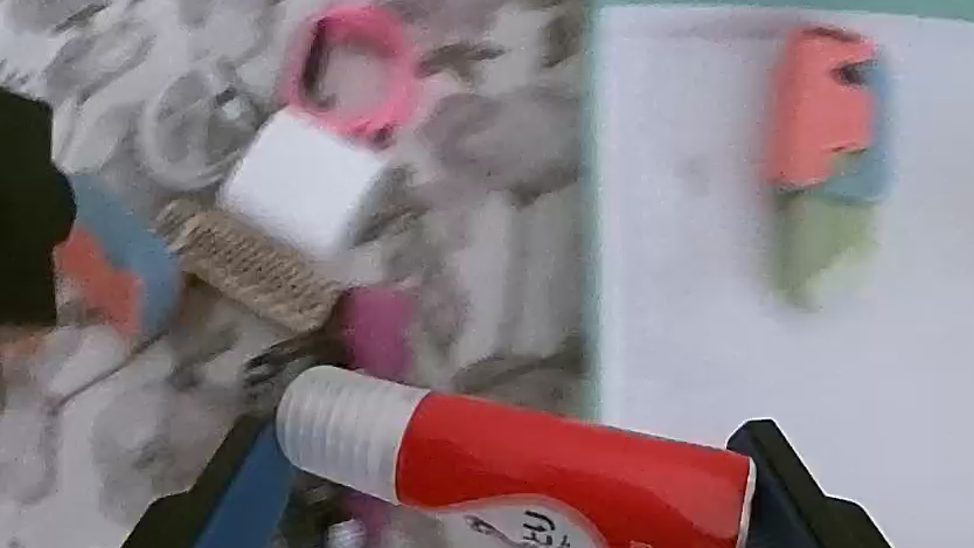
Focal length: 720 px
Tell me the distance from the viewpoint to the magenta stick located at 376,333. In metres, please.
0.217 m from the camera.
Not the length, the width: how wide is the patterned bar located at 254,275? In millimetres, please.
Looks like 25 mm.
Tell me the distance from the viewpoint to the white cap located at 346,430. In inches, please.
Its depth is about 4.1 in.
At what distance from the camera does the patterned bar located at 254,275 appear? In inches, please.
I'd say 8.9 in.
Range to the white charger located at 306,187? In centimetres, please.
The camera is 22.1 cm from the white charger located at 306,187.
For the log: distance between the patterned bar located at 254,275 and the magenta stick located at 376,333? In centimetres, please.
Just about 4.6 cm.
